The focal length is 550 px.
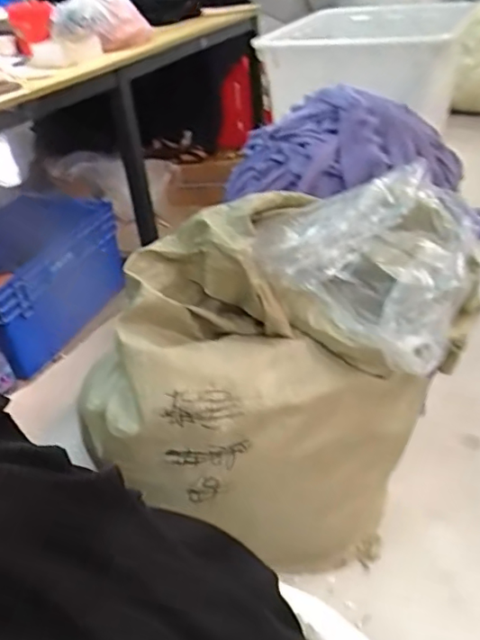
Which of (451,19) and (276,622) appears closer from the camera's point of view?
(276,622)

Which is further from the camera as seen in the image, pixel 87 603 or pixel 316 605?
pixel 316 605

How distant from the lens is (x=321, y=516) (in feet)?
3.190

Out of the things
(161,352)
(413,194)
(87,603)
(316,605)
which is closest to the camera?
(87,603)

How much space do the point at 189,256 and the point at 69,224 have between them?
929mm

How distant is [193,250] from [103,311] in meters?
0.907

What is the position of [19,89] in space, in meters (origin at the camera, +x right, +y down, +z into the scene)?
(-0.529, -0.552, 1.321)

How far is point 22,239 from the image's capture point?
1.840 meters

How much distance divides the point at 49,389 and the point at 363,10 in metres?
1.993

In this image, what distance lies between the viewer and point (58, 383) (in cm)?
164.6

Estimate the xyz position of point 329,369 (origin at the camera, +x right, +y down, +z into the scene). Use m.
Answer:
(0.151, 0.084, 0.934)

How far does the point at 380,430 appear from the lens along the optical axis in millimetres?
975

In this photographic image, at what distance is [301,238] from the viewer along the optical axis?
98.4cm

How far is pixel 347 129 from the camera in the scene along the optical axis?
4.318ft

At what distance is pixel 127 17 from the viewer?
5.604 ft

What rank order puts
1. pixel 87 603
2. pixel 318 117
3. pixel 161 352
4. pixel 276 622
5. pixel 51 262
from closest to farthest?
pixel 87 603
pixel 276 622
pixel 161 352
pixel 318 117
pixel 51 262

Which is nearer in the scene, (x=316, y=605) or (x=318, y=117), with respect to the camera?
(x=316, y=605)

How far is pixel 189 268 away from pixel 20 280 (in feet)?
2.122

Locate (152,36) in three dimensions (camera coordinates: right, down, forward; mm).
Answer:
(-267, -865, 1690)

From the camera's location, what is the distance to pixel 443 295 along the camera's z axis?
870 mm

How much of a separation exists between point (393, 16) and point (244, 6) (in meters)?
0.596

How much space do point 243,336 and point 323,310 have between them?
0.155 meters

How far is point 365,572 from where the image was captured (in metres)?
1.029
